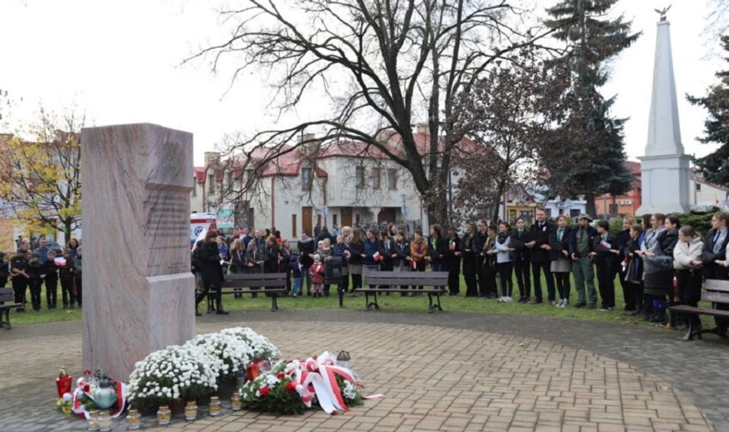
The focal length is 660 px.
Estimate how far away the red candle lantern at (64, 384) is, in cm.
673.8
